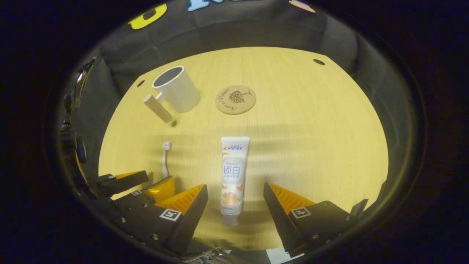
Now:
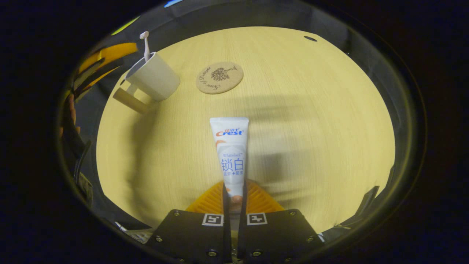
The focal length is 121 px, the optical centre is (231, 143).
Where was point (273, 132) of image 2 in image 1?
[275, 152]
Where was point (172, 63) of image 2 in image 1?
[194, 77]
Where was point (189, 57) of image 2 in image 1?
[210, 74]
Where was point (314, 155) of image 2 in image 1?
[306, 174]
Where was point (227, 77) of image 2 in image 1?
[242, 100]
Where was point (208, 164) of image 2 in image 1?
[218, 173]
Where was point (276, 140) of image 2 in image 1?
[276, 159]
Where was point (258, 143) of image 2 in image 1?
[261, 160]
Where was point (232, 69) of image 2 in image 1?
[247, 94]
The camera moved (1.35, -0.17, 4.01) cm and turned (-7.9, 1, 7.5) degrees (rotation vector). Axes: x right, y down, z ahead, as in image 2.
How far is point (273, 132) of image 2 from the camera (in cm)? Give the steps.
Match in image 1: (275, 152)
Lens distortion: small
With the camera's turn undone = (275, 152) rotated by (7.9, -1, -7.5) degrees = (272, 130)
Shift in y = 130 - 132 = -2 px, too small to triangulate
Depth ≈ 16.6 cm
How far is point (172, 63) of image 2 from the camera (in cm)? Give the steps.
Match in image 1: (194, 77)
Lens distortion: too large to triangulate
Depth ≈ 25.1 cm
